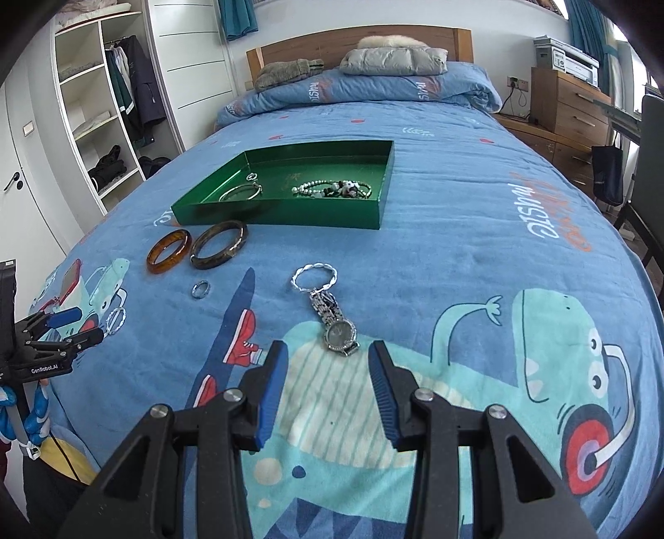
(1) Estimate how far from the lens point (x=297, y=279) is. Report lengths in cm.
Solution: 22 centimetres.
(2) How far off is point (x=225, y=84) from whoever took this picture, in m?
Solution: 1.44 metres.
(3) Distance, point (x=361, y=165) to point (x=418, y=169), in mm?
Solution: 91 millimetres.
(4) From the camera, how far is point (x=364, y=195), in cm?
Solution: 29 centimetres.
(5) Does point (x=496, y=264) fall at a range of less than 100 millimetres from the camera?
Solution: No.
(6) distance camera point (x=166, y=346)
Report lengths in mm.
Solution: 194 millimetres.
